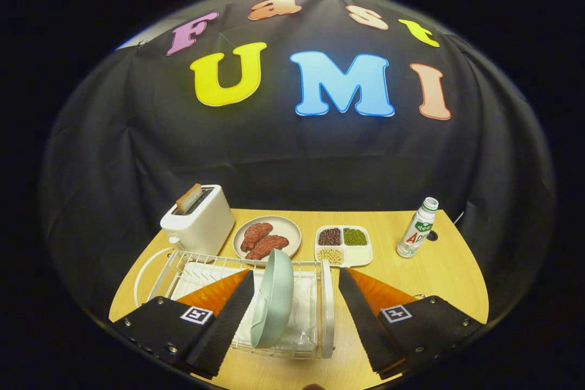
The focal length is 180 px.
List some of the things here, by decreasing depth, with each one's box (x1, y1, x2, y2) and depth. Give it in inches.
- white divided plate: [233, 216, 301, 259], 21.6 in
- brown meat piece: [240, 223, 273, 252], 20.6 in
- blue letter M: [290, 51, 395, 116], 19.5 in
- brown meat piece: [245, 235, 289, 260], 18.0 in
- white divided plate: [315, 225, 373, 268], 16.9 in
- white toaster: [160, 185, 235, 256], 16.0 in
- bread slice: [176, 183, 203, 215], 16.0 in
- white bottle: [396, 197, 438, 258], 13.3 in
- white wire dish rack: [146, 250, 334, 359], 10.1 in

